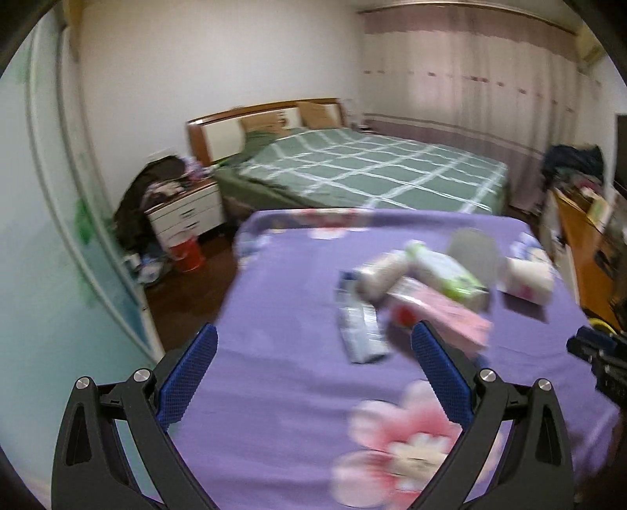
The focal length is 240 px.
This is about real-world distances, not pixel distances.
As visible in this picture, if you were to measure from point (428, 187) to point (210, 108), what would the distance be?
6.317 feet

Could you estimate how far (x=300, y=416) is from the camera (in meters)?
0.20

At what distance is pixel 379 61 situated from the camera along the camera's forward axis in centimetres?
241.3

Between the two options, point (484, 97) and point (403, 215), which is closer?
point (403, 215)

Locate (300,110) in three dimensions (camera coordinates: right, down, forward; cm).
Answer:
(-11.7, -160.2, 226.5)

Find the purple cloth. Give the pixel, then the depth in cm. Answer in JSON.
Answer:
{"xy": [274, 298], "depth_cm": 33.7}

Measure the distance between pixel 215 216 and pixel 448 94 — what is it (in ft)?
9.73

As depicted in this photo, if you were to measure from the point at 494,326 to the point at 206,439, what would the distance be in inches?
14.53

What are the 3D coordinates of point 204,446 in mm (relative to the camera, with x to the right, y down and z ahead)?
(-106, 187, 168)

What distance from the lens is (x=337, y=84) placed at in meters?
2.54

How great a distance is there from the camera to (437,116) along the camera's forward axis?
2.34 meters

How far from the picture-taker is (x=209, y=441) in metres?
0.17

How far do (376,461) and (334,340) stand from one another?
0.489ft

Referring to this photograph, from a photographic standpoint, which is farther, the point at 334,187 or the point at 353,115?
the point at 353,115

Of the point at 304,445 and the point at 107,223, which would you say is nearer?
the point at 304,445

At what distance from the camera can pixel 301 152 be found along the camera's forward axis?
6.149ft

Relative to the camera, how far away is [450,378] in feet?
0.23

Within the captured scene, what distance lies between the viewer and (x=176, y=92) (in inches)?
57.73

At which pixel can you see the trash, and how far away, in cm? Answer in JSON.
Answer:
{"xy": [423, 290], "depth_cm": 25.1}
